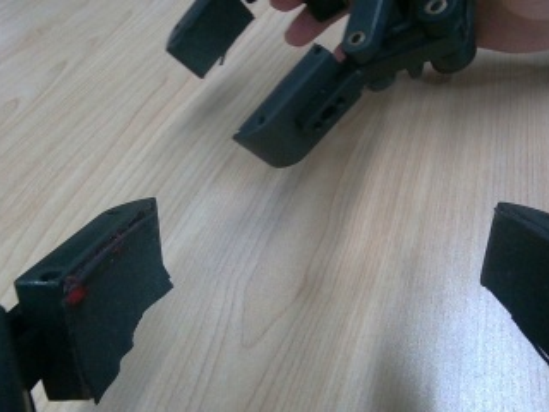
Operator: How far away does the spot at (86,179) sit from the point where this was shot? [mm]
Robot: 203 mm
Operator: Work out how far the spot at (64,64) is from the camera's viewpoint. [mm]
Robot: 286 mm
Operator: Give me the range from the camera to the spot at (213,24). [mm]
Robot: 177 mm
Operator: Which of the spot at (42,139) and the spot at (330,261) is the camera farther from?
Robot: the spot at (42,139)
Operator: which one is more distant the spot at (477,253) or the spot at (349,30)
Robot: the spot at (477,253)
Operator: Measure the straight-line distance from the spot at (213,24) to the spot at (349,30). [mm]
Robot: 89 mm
